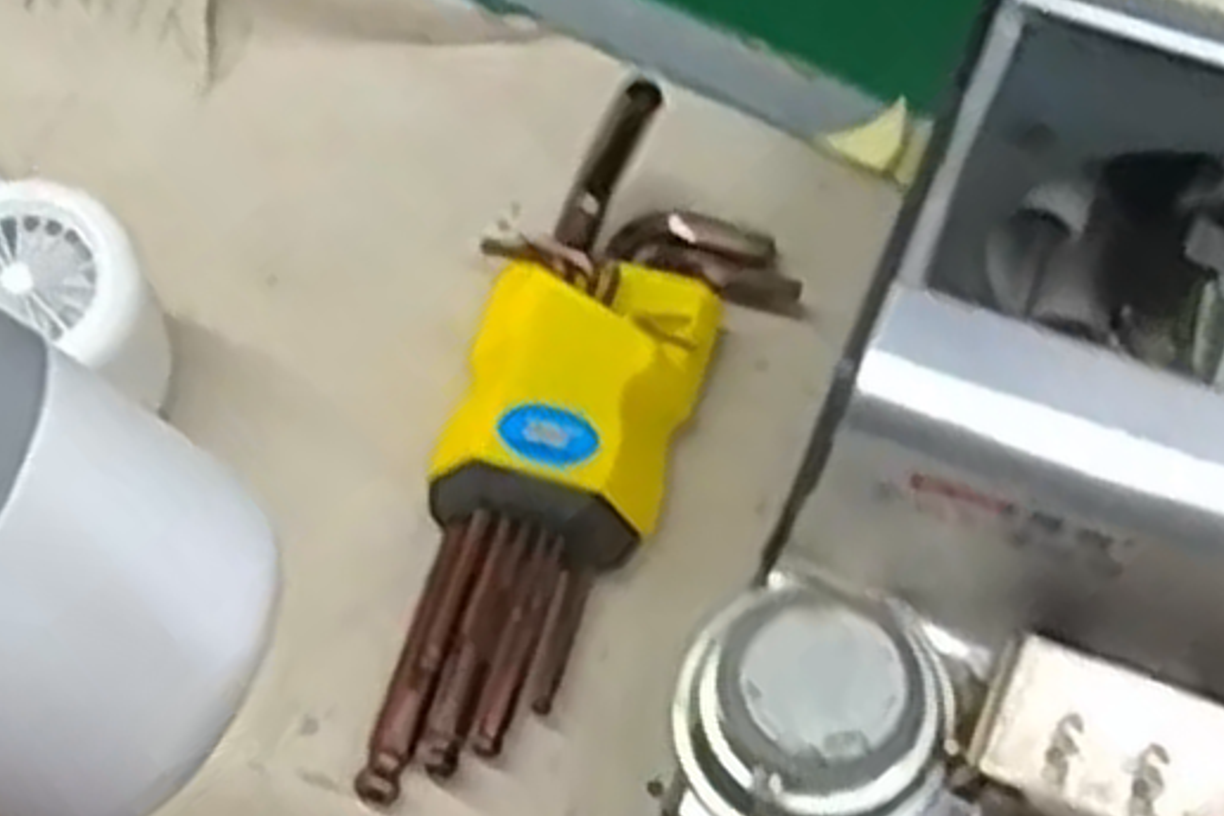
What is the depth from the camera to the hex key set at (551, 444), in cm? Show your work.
Opposite edges: (724, 218), (359, 799)
Physical size parallel to the image plane ≈ 16.2 cm
Size in the image = √((724 − 359)² + (799 − 218)²) = 686 px
Focal length ≈ 1760 px
Distance = focal length × physical size / size in the image = 1760 × 16.2 / 686 = 41.6 cm
